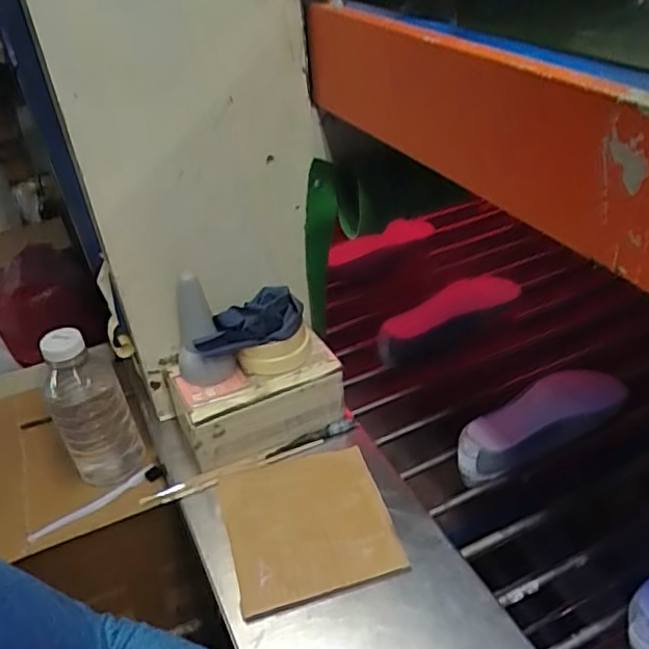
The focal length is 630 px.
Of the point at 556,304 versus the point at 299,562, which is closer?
the point at 299,562

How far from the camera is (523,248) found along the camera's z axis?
120.8cm

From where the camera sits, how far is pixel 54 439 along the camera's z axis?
0.990 m

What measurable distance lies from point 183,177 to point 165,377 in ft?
0.817

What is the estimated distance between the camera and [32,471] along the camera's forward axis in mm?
1014

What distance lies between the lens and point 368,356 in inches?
39.77

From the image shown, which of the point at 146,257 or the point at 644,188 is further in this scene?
the point at 146,257

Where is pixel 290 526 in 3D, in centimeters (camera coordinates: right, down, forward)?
(-3.6, 21.7, 67.9)

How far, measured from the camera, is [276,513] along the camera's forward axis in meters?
0.698

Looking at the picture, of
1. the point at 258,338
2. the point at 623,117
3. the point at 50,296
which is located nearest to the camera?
the point at 623,117

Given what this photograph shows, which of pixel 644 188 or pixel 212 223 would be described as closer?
pixel 644 188

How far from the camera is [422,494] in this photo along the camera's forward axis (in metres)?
0.838

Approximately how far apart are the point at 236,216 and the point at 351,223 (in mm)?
162

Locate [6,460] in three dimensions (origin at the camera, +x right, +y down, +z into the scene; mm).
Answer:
(-508, 217, 1013)

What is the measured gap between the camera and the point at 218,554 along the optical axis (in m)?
0.684

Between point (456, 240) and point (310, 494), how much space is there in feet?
2.426

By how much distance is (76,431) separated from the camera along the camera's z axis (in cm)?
82.8

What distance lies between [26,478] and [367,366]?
576mm

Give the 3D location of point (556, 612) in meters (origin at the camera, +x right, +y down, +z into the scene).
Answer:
(0.326, 0.403, 0.889)

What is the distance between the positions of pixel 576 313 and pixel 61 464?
0.940 meters

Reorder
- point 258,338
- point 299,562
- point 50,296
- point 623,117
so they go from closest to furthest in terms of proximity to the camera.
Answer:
point 623,117
point 299,562
point 258,338
point 50,296

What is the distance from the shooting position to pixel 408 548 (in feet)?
2.166

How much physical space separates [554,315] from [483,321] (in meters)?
0.208
